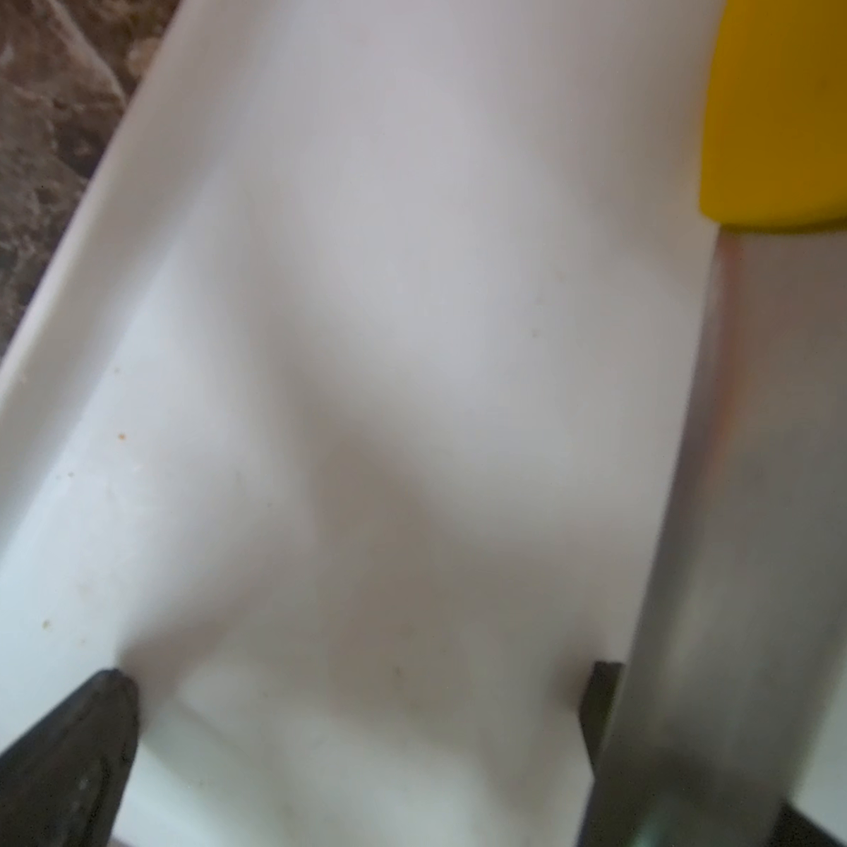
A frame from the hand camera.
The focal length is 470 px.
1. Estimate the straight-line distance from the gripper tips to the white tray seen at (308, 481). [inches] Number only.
1.6
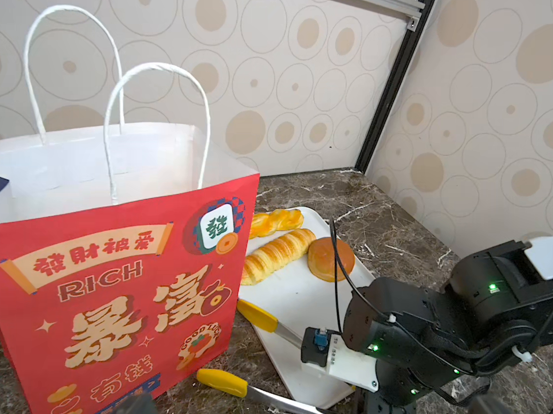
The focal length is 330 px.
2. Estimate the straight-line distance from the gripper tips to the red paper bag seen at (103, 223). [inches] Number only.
7.6
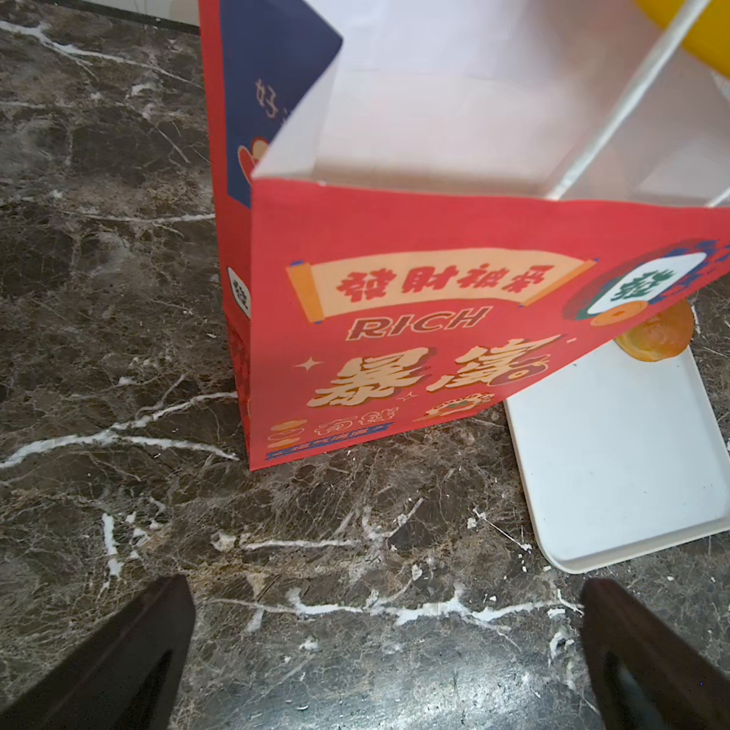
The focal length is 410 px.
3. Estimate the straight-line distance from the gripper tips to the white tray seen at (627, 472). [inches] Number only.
16.2
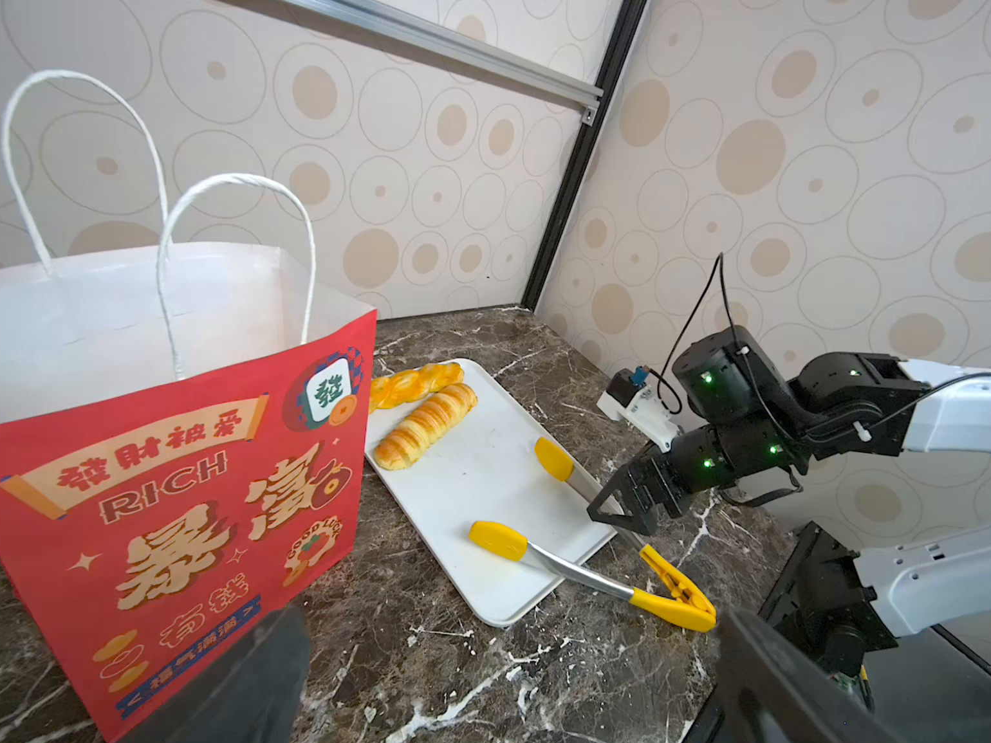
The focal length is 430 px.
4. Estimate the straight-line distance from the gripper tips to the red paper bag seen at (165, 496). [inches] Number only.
9.2
